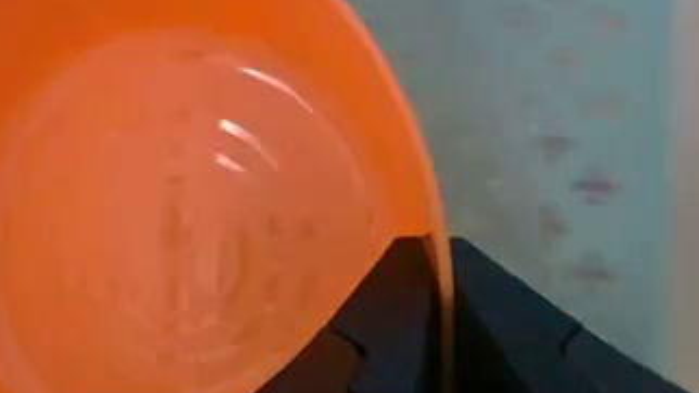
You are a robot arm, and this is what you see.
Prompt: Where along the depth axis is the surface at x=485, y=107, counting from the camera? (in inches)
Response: 10.8

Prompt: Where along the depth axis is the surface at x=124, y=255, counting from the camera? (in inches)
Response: 5.9

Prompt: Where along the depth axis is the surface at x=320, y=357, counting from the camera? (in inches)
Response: 2.7

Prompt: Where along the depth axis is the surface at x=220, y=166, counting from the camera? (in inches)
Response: 5.7

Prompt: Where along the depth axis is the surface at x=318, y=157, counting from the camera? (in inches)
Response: 5.5

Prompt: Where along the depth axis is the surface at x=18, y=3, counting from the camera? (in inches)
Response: 5.3

